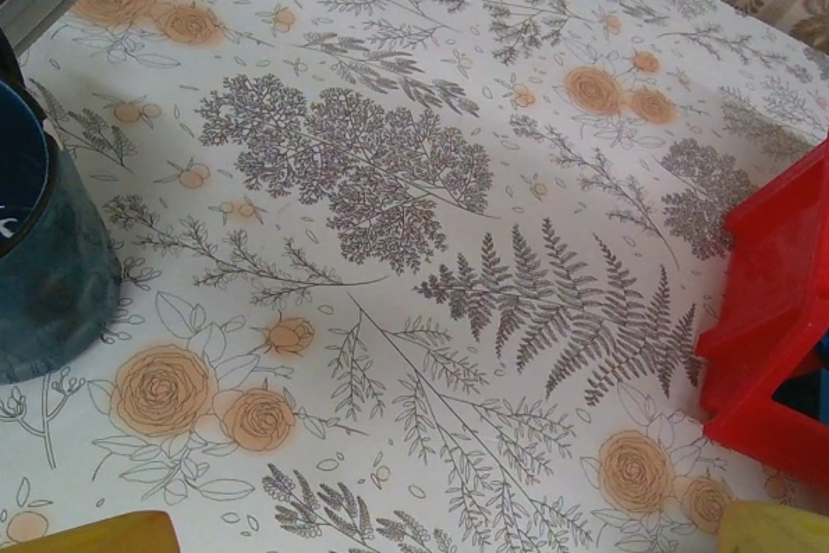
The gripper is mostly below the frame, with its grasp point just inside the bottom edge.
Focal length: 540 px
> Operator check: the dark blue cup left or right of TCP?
Left
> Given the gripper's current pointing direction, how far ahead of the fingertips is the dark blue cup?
Around 9.1 cm
